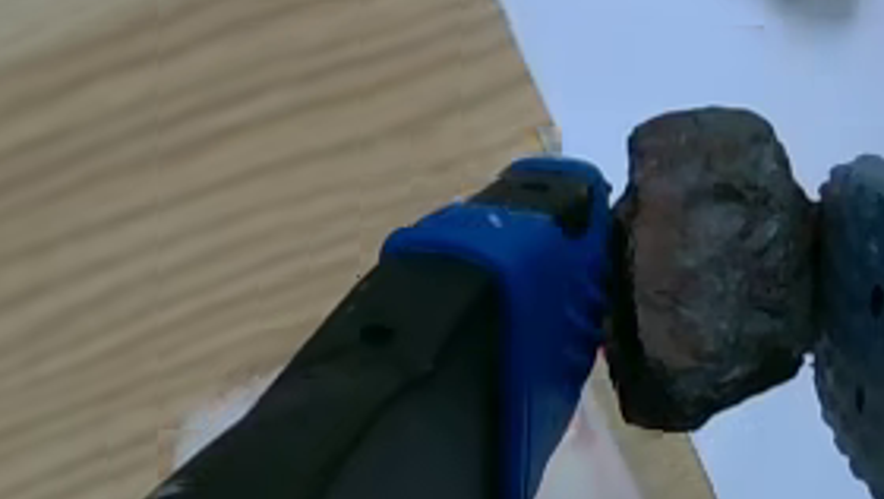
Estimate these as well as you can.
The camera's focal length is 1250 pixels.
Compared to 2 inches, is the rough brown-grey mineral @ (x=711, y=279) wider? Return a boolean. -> false
